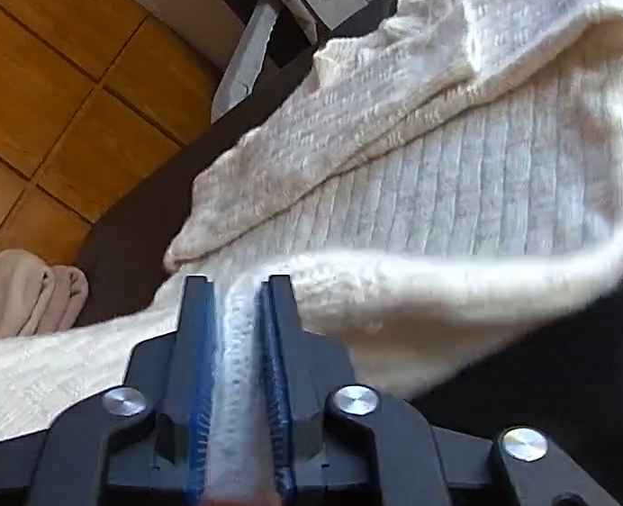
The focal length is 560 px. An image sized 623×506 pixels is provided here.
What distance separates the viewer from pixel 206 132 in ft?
2.81

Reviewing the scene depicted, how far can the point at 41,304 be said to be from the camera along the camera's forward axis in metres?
0.79

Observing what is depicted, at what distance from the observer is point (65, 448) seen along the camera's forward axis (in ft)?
0.24

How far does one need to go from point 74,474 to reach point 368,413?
1.82 inches

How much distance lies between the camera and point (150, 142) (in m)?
1.47

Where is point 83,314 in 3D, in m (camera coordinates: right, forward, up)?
(-0.357, 0.826, -0.108)

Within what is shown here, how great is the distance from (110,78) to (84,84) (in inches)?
3.64

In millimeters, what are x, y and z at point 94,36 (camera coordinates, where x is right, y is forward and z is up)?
(-627, 1424, 619)

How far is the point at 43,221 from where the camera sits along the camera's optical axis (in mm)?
1173

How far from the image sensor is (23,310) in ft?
2.54

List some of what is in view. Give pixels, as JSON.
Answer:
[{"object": "cream knit sweater", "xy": [465, 144]}]

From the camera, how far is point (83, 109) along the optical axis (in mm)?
1336

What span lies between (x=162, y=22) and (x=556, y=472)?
1817 millimetres

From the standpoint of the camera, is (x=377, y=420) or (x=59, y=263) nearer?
(x=377, y=420)

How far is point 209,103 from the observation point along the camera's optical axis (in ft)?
5.50

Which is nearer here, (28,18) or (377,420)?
(377,420)

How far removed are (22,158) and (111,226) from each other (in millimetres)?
369
